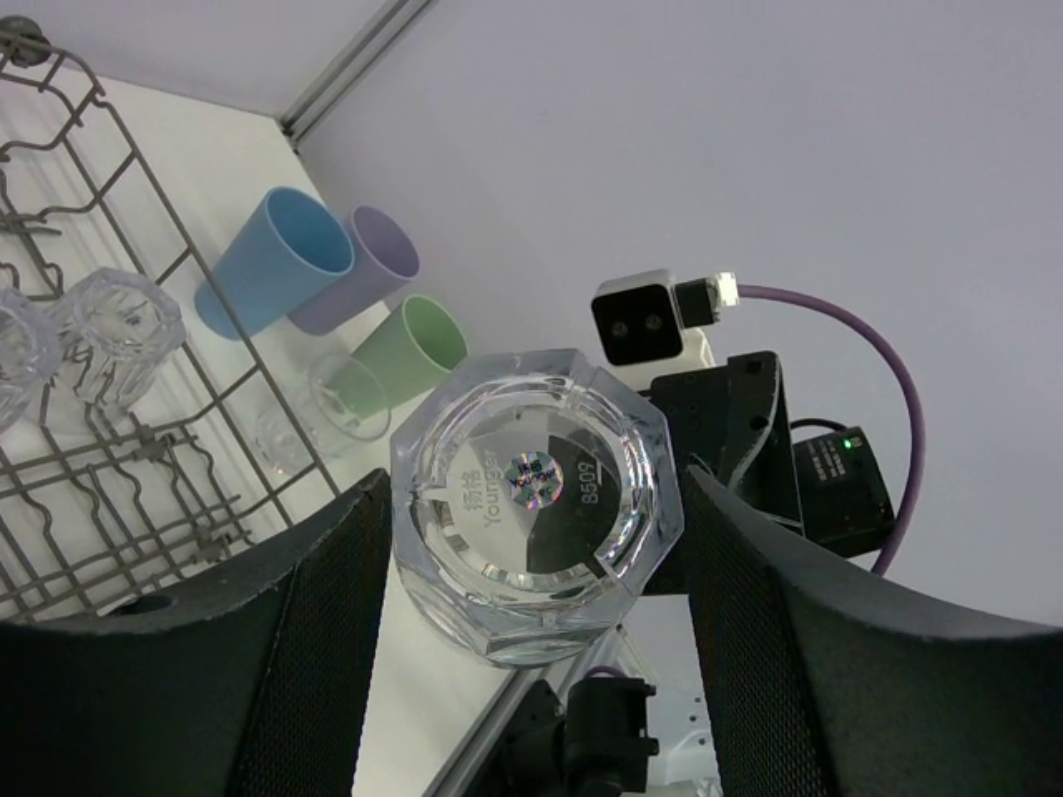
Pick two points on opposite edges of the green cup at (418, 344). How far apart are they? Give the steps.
Physical size ≈ 10.1 cm
Endpoints: (380, 383), (450, 313)
Apparent size = √((450 − 380)² + (383 − 313)²) = 99 px
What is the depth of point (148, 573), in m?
0.424
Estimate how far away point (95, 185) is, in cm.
50.0
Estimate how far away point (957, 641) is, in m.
0.046
